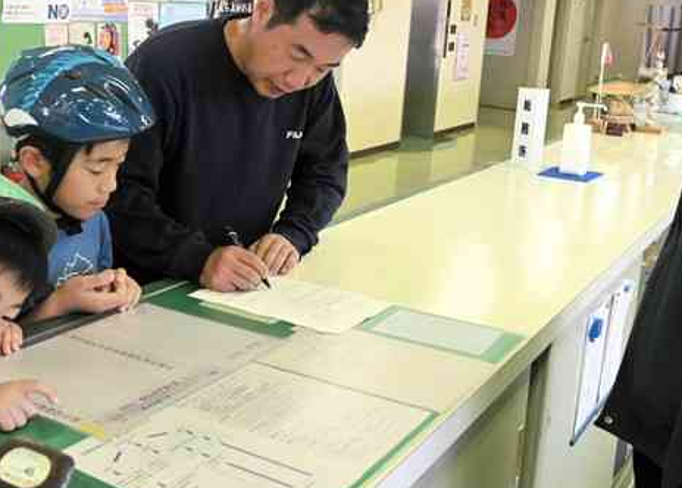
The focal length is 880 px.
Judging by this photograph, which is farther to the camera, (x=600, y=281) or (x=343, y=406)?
(x=600, y=281)

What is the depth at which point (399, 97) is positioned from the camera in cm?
849

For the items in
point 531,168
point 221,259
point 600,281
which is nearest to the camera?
point 221,259

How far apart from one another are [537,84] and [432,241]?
36.0 ft

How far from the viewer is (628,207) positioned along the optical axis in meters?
2.77

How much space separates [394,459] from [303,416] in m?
0.15

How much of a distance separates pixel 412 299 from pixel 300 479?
0.76 meters

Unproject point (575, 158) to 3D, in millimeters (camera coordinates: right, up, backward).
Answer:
(858, 316, -3230)

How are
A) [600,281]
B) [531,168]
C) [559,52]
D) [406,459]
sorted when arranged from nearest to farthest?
[406,459]
[600,281]
[531,168]
[559,52]

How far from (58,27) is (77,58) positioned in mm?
3580

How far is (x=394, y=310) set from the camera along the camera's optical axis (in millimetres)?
1630

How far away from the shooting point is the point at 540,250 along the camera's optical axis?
2.17 m

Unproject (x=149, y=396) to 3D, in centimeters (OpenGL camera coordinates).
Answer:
(-26, -20, -118)

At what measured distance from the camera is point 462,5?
9610 mm

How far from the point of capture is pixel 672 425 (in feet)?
4.09

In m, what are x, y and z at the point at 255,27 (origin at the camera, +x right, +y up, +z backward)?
(-0.17, 0.43, -1.72)

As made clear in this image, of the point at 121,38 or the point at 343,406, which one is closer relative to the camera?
the point at 343,406

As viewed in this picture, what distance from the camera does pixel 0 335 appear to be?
1.28m

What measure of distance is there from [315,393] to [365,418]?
0.09 meters

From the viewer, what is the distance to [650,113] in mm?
5277

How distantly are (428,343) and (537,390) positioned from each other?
357 mm

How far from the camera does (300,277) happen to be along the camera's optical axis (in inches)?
72.7

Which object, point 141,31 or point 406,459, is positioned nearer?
point 406,459
